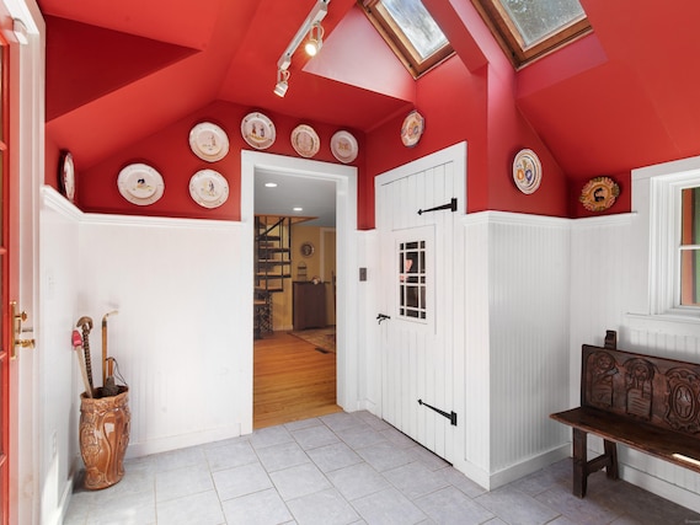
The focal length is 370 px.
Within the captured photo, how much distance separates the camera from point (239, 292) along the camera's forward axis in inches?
111

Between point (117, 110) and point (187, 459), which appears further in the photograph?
point (187, 459)

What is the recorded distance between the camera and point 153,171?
8.23 feet

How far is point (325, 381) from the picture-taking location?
4.12 meters

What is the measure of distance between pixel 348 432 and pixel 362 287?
120cm

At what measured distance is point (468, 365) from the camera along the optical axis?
93.7 inches

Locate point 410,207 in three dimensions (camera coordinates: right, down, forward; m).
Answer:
(0.46, -0.43, 2.84)

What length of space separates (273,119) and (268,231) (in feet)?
15.2

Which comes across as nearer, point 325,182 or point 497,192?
point 497,192

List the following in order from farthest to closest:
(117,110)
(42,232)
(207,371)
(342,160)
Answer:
(342,160) > (207,371) > (117,110) > (42,232)

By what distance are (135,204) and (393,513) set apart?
2.50m

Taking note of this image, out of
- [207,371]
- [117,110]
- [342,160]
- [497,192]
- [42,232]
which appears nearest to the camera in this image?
[42,232]

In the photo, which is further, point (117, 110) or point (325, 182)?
point (325, 182)

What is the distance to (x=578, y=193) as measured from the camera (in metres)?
2.66

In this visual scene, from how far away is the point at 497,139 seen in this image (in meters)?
2.28

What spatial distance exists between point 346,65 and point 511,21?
1027 mm

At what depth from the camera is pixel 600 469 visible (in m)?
2.33

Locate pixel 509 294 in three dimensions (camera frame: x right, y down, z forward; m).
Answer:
(1.00, 0.20, 2.34)

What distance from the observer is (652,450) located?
1.86m

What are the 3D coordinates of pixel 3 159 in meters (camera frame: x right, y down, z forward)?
(-1.27, -0.38, 1.29)

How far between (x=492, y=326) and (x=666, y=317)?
0.98 meters

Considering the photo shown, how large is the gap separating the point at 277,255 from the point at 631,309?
620 centimetres

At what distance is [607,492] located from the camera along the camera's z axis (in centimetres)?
224
